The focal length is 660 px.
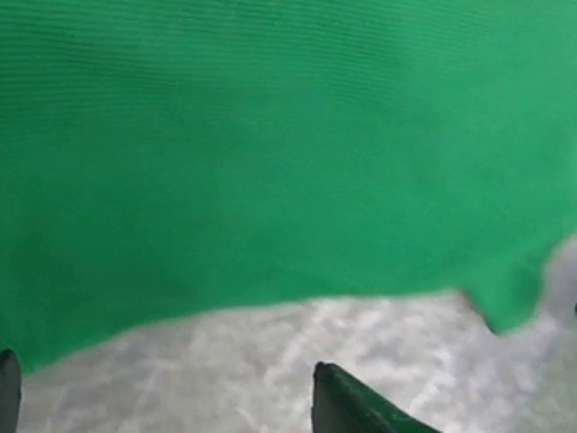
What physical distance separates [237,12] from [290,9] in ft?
0.055

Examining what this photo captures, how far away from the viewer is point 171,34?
175 mm

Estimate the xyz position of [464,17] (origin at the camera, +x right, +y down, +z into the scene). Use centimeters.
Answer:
(5.7, -6.5, 24.0)

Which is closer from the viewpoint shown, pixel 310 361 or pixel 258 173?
pixel 258 173

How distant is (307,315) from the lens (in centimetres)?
26.7

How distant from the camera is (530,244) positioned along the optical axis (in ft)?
1.073

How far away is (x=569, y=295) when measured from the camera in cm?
40.5

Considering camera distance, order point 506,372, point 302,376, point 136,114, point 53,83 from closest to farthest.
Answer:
point 53,83, point 136,114, point 302,376, point 506,372

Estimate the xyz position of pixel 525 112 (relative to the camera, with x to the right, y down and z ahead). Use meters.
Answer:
(0.094, -0.041, 0.288)

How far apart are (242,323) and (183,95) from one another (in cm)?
9.4

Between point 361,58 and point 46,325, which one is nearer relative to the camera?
point 46,325

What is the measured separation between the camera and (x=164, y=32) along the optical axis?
17.4 centimetres

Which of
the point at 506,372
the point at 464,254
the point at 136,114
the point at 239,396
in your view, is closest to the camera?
the point at 136,114

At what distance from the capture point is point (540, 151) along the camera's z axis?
1.001ft

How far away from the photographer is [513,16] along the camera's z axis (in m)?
0.257

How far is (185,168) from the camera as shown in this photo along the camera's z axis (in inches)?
7.89

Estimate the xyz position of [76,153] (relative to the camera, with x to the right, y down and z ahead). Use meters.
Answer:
(-0.057, -0.017, 0.175)

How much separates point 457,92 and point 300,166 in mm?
70

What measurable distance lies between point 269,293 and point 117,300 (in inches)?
2.37

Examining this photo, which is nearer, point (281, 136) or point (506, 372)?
point (281, 136)

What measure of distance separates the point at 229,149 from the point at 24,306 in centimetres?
7.8

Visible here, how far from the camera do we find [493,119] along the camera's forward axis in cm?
27.9
